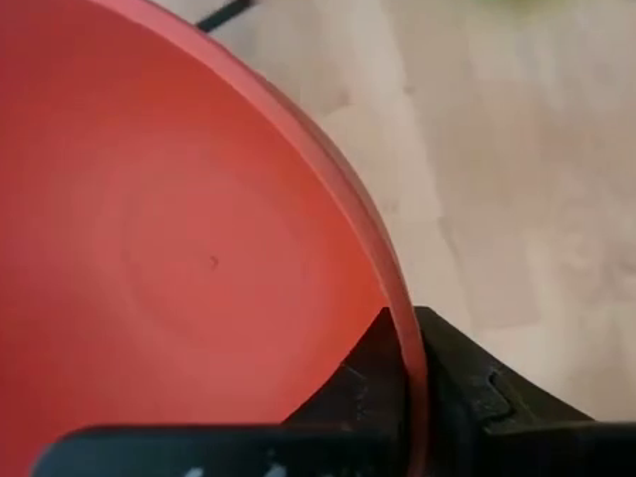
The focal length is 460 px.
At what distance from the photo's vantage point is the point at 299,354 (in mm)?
133

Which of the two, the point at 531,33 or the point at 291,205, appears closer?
the point at 291,205

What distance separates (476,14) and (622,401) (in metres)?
0.275

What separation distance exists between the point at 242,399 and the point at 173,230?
5.5cm

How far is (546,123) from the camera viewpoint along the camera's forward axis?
273 mm

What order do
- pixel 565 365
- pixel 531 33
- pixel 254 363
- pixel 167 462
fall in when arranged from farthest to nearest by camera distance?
pixel 565 365, pixel 531 33, pixel 254 363, pixel 167 462

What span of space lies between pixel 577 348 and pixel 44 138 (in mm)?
319

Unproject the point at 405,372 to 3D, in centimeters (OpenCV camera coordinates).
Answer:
(1.4, 2.1, 7.2)

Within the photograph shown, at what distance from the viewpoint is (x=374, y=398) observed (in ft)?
0.201

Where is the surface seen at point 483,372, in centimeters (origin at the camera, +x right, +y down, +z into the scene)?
(2.5, 2.1, 6.7)

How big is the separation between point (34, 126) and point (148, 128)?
2.9cm

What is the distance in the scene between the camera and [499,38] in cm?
27.5

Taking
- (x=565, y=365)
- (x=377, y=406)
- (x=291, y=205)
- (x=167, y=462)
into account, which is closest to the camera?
(x=167, y=462)

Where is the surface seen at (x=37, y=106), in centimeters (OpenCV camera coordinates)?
(-6.9, -3.3, 12.3)

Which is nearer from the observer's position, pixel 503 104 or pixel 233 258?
pixel 233 258

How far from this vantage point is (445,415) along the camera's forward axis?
7.3 centimetres

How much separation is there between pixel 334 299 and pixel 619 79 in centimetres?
23.6

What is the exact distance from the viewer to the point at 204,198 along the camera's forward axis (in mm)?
130

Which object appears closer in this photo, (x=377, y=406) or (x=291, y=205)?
(x=377, y=406)

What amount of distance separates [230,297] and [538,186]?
22.9 centimetres

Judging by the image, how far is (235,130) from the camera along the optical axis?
4.53 inches

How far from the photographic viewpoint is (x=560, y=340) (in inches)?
11.91

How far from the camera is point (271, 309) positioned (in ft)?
0.441
